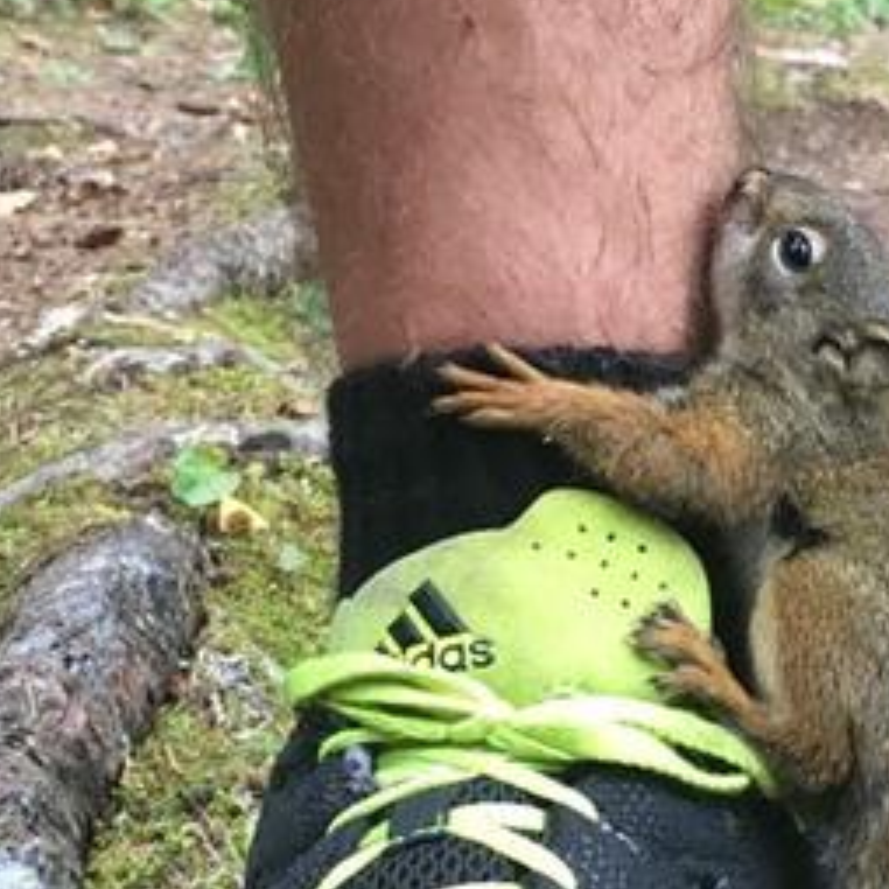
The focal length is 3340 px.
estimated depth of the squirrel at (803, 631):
69 cm
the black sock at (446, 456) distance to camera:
66 cm
